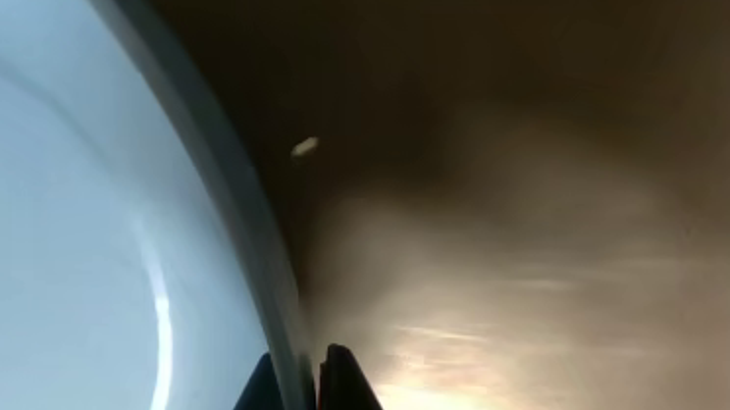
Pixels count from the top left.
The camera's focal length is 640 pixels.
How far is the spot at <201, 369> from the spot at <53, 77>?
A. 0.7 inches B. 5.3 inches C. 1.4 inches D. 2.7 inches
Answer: D
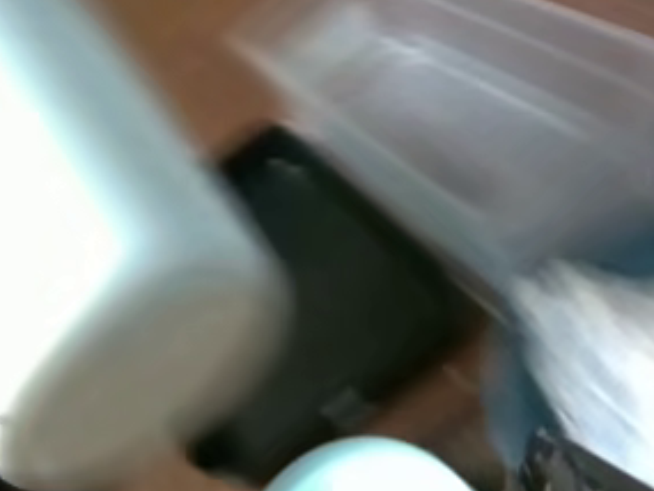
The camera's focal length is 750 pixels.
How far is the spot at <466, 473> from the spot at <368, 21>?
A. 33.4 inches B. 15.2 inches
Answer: B
